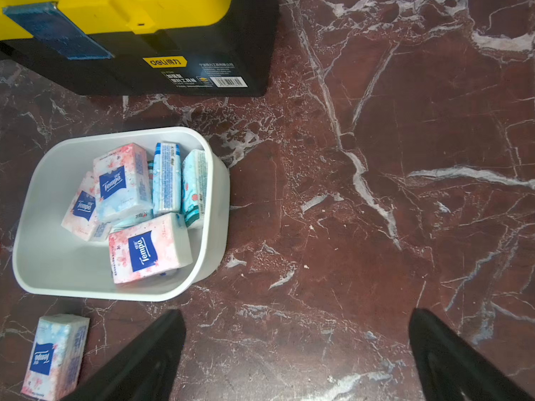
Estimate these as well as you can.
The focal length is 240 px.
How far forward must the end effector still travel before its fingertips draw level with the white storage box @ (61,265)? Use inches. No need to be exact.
6

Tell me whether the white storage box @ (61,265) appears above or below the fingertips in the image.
above

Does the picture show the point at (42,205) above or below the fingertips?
above

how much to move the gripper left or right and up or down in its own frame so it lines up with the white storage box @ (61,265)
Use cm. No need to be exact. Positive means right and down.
[-29, 13]

